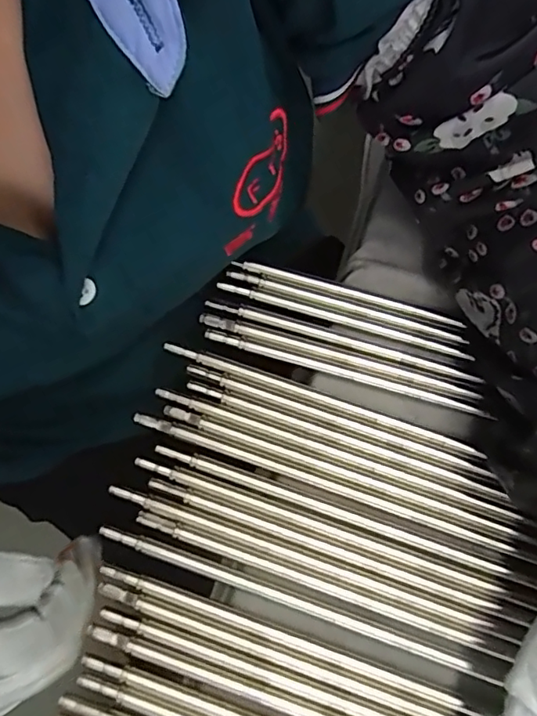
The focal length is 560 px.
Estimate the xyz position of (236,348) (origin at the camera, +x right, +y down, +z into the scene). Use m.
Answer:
(-0.017, -0.005, 0.291)

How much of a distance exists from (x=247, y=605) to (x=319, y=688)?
0.046 metres

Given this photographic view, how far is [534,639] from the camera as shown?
215 mm

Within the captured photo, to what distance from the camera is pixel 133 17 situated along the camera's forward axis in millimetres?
159

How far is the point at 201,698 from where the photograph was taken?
0.795 feet

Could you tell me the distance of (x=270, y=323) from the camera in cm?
29.6

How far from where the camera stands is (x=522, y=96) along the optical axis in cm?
19.3

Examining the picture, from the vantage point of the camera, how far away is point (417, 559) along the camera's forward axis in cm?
26.2

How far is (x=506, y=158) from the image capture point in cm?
21.6

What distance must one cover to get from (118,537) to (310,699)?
110 mm

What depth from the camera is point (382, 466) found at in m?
0.275

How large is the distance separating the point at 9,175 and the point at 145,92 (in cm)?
5.8

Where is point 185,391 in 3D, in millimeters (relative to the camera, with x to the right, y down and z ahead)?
(-42, 17, 284)

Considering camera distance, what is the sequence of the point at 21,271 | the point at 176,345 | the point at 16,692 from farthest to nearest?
the point at 176,345, the point at 16,692, the point at 21,271

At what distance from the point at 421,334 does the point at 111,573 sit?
193 mm

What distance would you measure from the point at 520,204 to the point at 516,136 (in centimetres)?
2.5

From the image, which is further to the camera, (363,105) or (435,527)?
(435,527)

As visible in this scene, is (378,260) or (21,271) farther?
(378,260)

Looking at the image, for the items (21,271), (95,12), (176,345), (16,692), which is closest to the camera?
(95,12)

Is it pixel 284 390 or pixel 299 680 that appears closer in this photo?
pixel 299 680

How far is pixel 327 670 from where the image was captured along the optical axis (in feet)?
0.810

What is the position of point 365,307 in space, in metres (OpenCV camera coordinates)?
(0.052, -0.027, 0.299)

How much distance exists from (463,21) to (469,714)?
0.269 meters
